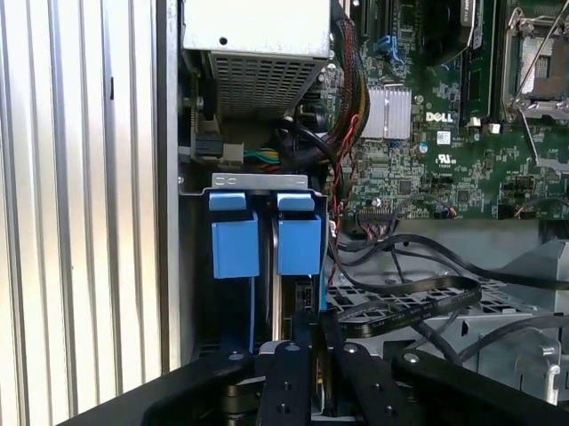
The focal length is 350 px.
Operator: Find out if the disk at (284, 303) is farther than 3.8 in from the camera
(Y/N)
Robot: Y
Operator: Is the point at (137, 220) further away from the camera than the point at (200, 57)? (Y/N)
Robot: Y
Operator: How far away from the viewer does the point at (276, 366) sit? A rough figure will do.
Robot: approx. 4 in
